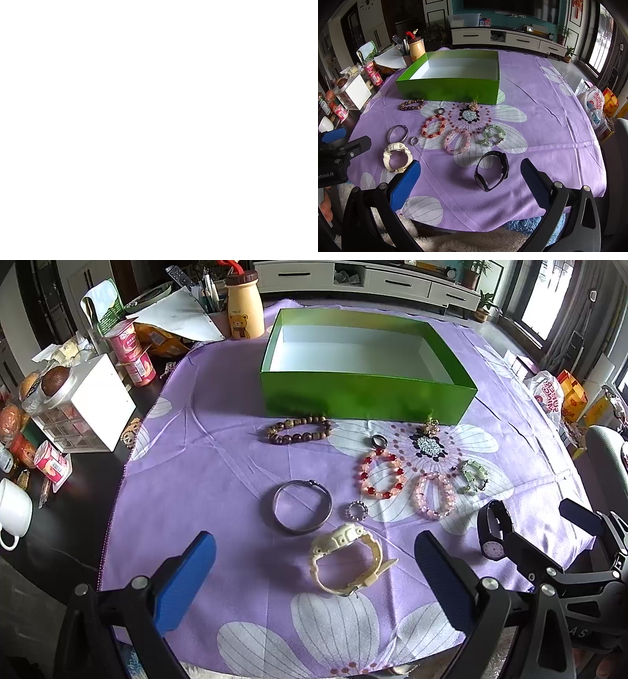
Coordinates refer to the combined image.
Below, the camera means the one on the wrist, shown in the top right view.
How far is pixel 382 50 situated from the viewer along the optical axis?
423mm

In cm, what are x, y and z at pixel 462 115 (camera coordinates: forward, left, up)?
(27.5, 1.9, 2.4)

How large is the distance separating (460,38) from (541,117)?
1.84 meters

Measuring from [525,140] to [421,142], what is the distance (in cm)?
22.1

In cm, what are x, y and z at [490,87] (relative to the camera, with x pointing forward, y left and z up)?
(24.8, -4.2, 8.3)

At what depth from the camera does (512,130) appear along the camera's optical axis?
9.74 inches

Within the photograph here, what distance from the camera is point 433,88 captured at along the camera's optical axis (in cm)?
27.3

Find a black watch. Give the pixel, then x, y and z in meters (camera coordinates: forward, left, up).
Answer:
(493, 170), at (0.201, -0.040, -0.080)

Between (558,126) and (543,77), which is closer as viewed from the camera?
(558,126)

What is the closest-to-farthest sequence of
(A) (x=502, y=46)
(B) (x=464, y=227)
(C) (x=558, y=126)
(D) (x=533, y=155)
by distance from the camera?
(B) (x=464, y=227), (D) (x=533, y=155), (C) (x=558, y=126), (A) (x=502, y=46)

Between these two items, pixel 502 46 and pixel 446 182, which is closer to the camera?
pixel 446 182

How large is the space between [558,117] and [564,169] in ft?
0.48

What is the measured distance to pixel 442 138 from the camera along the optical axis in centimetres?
24.3

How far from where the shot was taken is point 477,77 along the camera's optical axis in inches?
14.20

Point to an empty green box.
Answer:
[451,91]

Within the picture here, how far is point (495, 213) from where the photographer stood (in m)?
0.15

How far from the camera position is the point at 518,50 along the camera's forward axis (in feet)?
5.22

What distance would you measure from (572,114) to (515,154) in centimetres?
25.0

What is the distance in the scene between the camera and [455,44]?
1.58 meters
